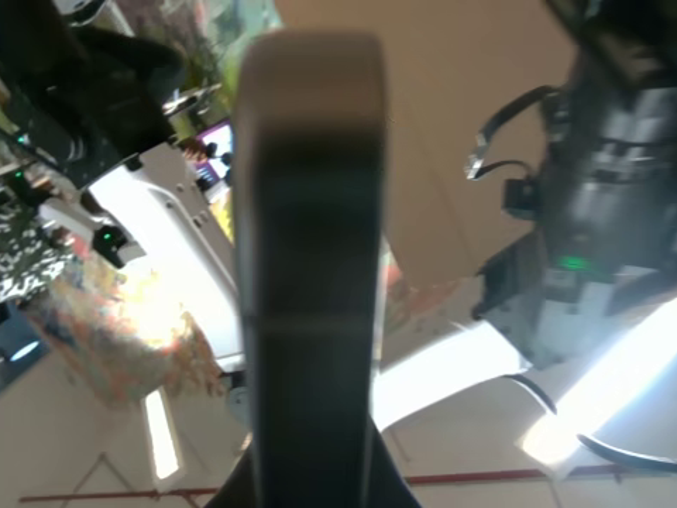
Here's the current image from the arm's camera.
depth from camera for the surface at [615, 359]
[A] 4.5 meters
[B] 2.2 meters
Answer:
B
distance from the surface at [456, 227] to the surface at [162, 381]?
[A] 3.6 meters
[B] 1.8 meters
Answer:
A
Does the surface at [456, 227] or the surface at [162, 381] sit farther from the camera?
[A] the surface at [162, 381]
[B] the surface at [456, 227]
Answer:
A
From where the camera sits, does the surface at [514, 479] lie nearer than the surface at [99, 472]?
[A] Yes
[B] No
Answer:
A
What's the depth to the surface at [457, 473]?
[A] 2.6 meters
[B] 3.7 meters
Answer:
A
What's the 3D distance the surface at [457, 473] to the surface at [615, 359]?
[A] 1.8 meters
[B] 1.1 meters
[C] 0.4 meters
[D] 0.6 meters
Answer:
B
